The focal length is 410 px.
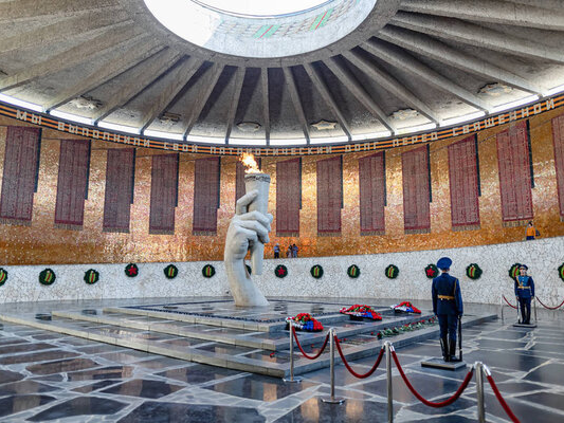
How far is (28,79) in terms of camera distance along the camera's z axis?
1376 centimetres

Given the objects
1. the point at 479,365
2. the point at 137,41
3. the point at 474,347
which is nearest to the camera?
the point at 479,365

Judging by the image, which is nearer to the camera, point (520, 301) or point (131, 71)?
point (520, 301)

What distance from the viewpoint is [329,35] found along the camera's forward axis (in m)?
13.9

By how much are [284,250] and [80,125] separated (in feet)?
35.0

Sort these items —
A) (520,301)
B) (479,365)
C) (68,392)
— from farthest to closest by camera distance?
(520,301), (68,392), (479,365)

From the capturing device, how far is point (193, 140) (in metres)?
20.5

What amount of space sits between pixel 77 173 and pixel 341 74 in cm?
1153

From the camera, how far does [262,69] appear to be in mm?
15504

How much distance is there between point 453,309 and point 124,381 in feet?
13.3

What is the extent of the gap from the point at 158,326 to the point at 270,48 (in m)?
10.8

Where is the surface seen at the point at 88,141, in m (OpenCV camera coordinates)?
(-8.37, -3.04, 17.56)

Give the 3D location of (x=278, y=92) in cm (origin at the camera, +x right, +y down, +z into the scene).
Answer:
(-14, -519, 1788)

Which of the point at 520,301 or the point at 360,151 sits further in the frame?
the point at 360,151

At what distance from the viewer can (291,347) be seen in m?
4.61

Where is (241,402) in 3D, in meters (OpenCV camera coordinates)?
(-0.37, 1.76, 3.78)

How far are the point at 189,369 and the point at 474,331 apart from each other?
6.02 m

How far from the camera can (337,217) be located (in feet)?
64.3

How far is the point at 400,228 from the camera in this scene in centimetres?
1831

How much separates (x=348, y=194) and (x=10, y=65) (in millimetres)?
14408

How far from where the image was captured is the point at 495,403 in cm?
385

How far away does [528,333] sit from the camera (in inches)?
311
